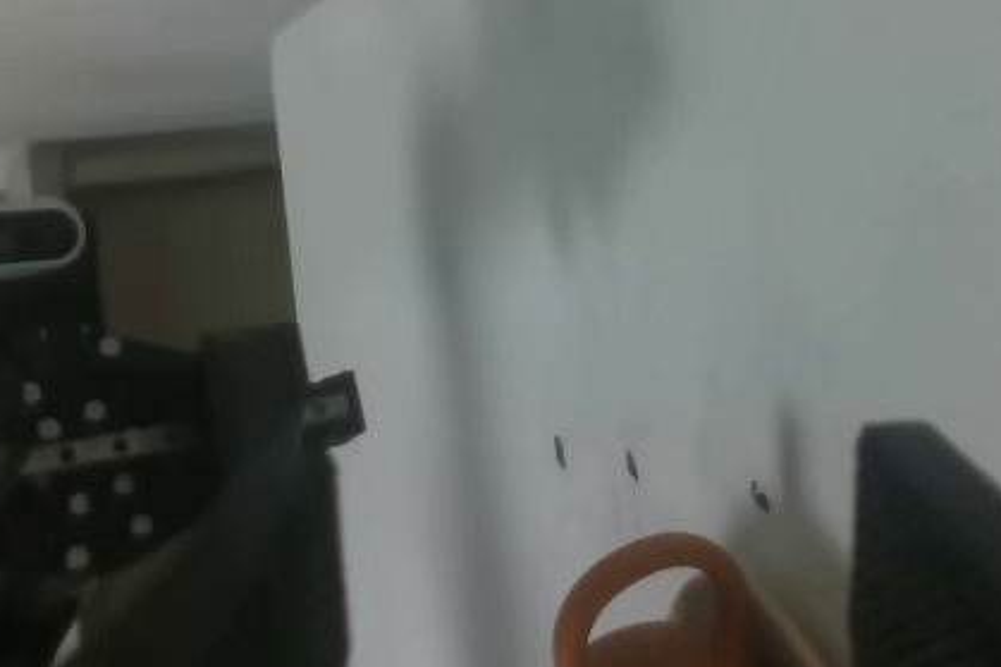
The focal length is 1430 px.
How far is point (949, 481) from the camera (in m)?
0.105
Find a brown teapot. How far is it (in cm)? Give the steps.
Location: (660, 663)
Edge pixels: (557, 619), (751, 619)
Size in the image = 751 - 557 = 194 px
Physical size ≈ 5.6 cm
Distance = focal length · physical size / size in the image = 1430 · 5.6 / 194 = 41.3 cm
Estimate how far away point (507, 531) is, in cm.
66.7
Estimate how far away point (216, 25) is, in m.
0.832
